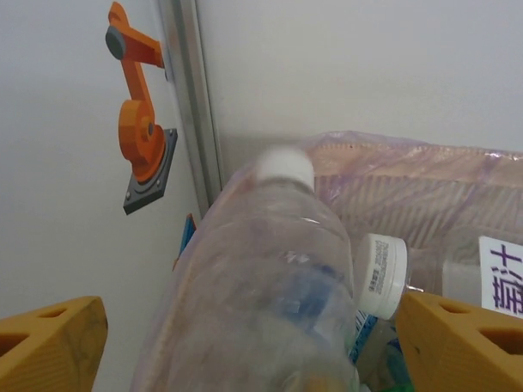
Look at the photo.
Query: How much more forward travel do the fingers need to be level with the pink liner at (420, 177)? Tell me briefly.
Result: 12.5cm ahead.
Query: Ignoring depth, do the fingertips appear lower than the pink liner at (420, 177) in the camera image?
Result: Yes.
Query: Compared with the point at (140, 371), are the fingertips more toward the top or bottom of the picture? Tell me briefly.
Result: The fingertips are nearer the top of the picture than the point at (140, 371).
